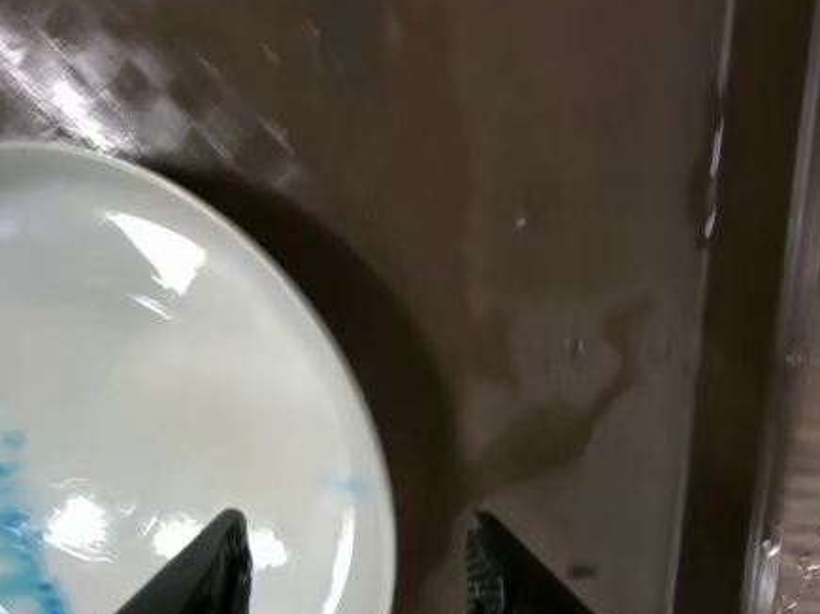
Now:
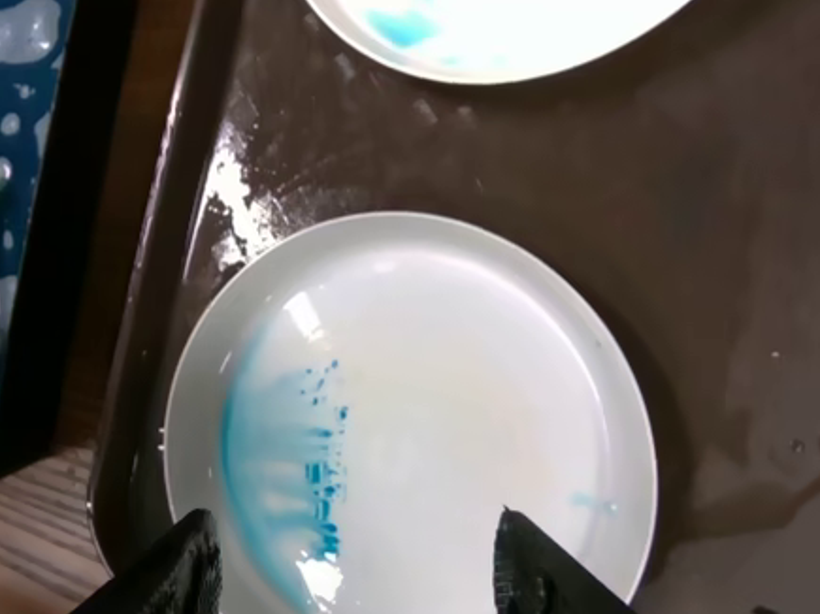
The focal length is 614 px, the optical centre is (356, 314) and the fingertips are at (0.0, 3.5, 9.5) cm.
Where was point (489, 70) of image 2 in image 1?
out of view
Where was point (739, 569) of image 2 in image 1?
[543, 524]
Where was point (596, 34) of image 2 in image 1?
out of view
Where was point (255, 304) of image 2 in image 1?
out of view
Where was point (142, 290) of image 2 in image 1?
out of view
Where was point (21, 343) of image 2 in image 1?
out of view
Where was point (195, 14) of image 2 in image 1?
out of view
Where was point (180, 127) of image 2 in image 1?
out of view
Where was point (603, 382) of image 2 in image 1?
[304, 320]
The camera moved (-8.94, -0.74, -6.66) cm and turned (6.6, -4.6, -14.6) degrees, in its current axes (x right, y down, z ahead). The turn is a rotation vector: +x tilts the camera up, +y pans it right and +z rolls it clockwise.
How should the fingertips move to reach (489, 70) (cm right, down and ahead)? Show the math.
In image 1: out of view, so can't triangulate
Estimated depth ≈ 23.1 cm
Right of the camera = (x - centre x) * depth / focal length = (489 - 356) * 23.1 / 614 = 5.0 cm
Down from the camera = (y - centre y) * depth / focal length = (70 - 314) * 23.1 / 614 = -9.2 cm
From the fingertips = (right, down, depth) - fingertips = (5.0, -9.2, 23.1) - (0.0, 3.5, 9.5) = (5.0, -12.7, 13.6) cm
Is that point where the fingertips would close? no
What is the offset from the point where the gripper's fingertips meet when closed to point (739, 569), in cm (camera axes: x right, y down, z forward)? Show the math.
In image 1: (543, 524)
Lens distortion: small
Corrected for the turn = (543, 524) rotated by (-6.6, 4.6, 14.6) degrees = (536, 664)
Shift in x = 536 - 739 = -203 px
Pixels from centre = 536 - 356 = 180 px
Depth = (focal length * move right - pixels from centre * move ahead) / shift = (614 * (-8.94) - 180 * (-6.66)) / (-203) = (-5489.16 - (-1198.8)) / (-203) = -4290.36 / (-203) = 21.1 cm
Right of the camera ≈ 13.4 cm
Down from the camera ≈ 8.9 cm
From the fingertips = (right, down, depth) - fingertips = (13.4, 8.9, 21.1) - (0.0, 3.5, 9.5) = (13.4, 5.4, 11.6) cm
Is that point where the fingertips would close? no
